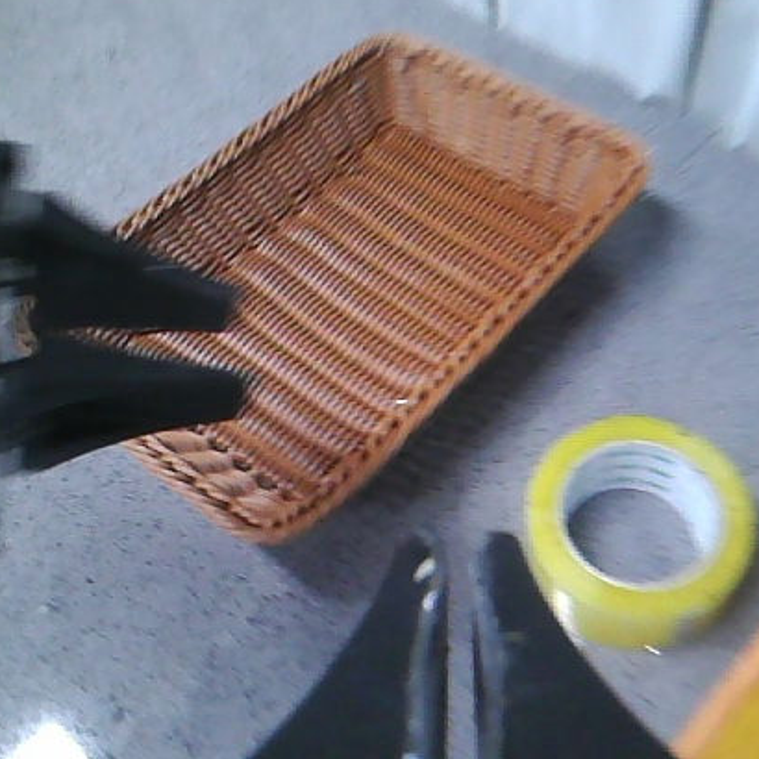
### Is the tape seen at (650, 456) too wide for gripper fingers that max out at 20 cm? (yes/no)
no

### To be horizontally centred in the wrist-camera photo, does the tape seen at (650, 456) need to move right or left?
left

